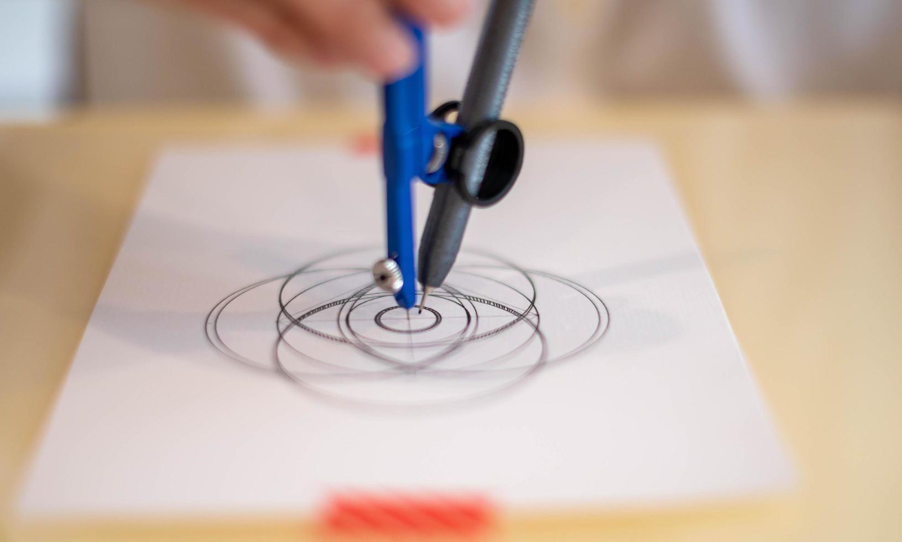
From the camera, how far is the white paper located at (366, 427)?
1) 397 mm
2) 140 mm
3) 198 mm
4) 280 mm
4
